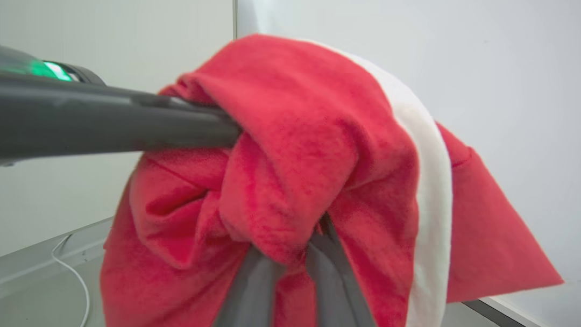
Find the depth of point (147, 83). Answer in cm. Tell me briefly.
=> The estimated depth of point (147, 83) from the camera is 75.0 cm.
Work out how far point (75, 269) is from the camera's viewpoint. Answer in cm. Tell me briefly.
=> In camera coordinates, point (75, 269) has a depth of 73.6 cm.
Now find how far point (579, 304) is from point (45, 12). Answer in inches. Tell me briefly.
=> Straight-line distance, point (45, 12) to point (579, 304): 51.3 in.
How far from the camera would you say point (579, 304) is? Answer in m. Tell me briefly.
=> The distance from the camera to point (579, 304) is 0.467 m.
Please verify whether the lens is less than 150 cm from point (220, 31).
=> Yes.
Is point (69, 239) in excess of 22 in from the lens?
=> Yes.
